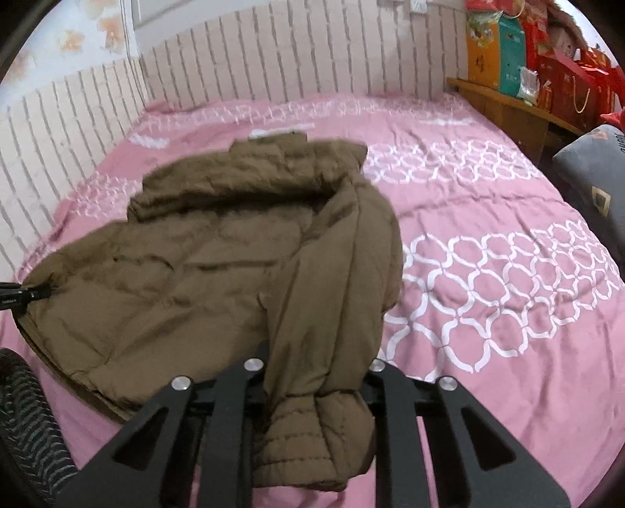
Distance of point (156, 79) from the lens? Tell me briefly. -> Depth: 83.8 cm.
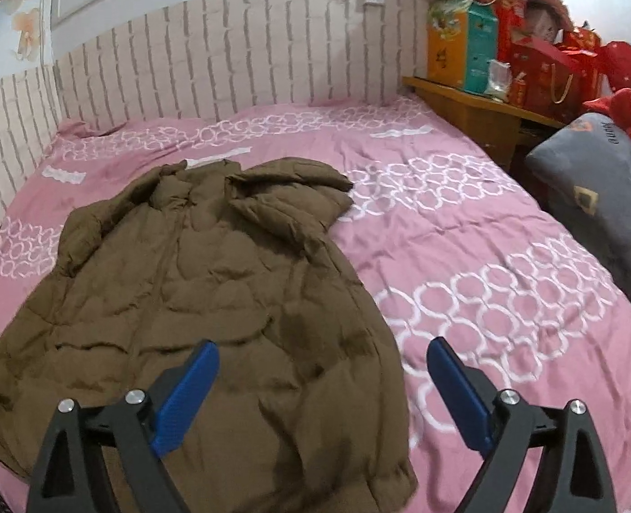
Distance of point (323, 108) from the lens? Tell me briefly. -> Depth: 103.6 cm.
